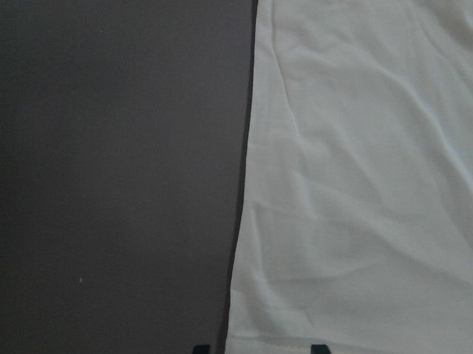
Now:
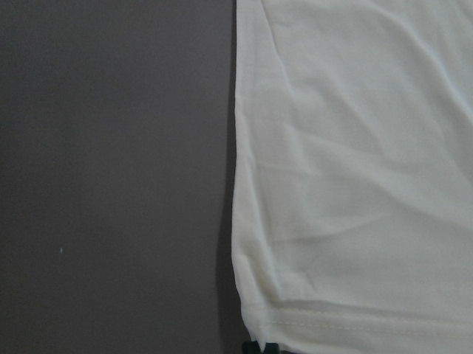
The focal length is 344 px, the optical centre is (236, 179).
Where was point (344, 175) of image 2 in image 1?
[345, 222]
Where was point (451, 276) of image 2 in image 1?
[440, 321]
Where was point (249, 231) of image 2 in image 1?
[255, 270]
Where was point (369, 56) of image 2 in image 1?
[372, 112]
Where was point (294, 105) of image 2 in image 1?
[302, 154]
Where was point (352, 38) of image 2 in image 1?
[357, 96]
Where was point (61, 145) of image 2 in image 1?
[88, 181]
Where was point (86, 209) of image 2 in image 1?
[107, 242]
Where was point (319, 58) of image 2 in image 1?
[327, 112]
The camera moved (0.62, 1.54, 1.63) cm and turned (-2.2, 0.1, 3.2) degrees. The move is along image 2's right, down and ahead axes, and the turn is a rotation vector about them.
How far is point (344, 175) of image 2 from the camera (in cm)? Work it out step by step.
In image 1: (345, 222)
Lens distortion: small
Corrected for the turn = (345, 222) rotated by (2.2, -0.1, -3.2) degrees = (346, 203)
Disparity in y = 203 − 175 = 28 px
Pixels from centre = 203 − 179 = 24 px
Depth = (focal length × move down − pixels from centre × move ahead) ÷ disparity = (344 × 1.54 − 24 × 1.63) ÷ 28 = (529.76 − 39.12) ÷ 28 = 490.64 ÷ 28 = 17.5 cm
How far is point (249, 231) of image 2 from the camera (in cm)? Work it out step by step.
In image 1: (255, 270)
Lens distortion: small
Corrected for the turn = (255, 270) rotated by (2.2, -0.1, -3.2) degrees = (259, 255)
Disparity in y = 255 − 231 = 24 px
Pixels from centre = 255 − 179 = 76 px
Depth = (focal length × move down − pixels from centre × move ahead) ÷ disparity = (344 × 1.54 − 76 × 1.63) ÷ 24 = (529.76 − 123.88) ÷ 24 = 405.88 ÷ 24 = 16.9 cm
